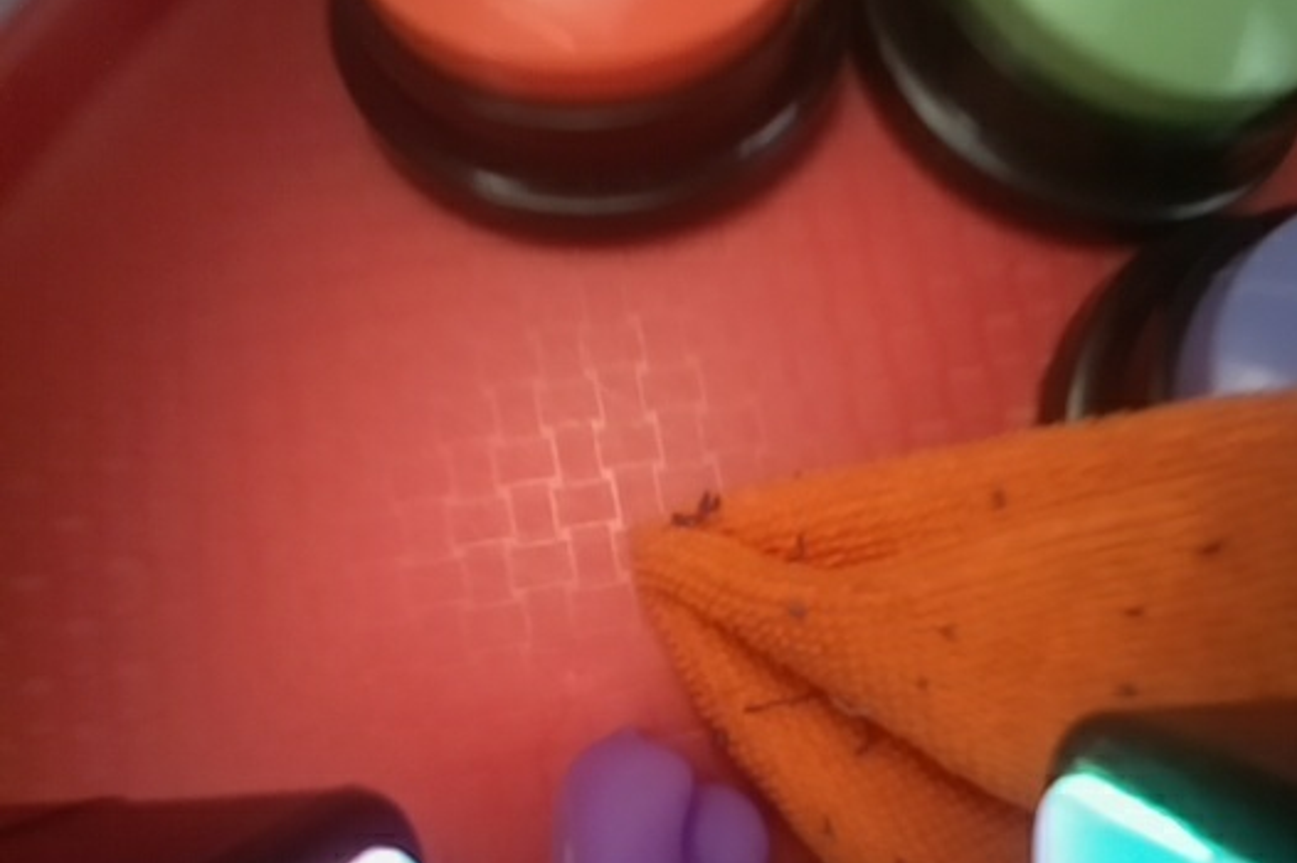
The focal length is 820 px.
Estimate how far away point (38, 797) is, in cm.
11.5
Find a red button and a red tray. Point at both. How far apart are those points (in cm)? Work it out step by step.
Red button: pixel (528, 20), depth ≈ 10.1 cm
Red tray: pixel (336, 437), depth ≈ 12.5 cm
Gap across the image ≈ 6.2 cm
Depth gap = 12.5 − 10.1 = 2.4 cm
Straight-line distance = √(gap across the image² + depth gap²) = √(6.2² + 2.4²) = 6.6 cm
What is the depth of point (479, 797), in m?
0.120
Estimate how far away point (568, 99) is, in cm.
10.7
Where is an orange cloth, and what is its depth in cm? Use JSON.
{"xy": [891, 634], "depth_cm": 9.8}
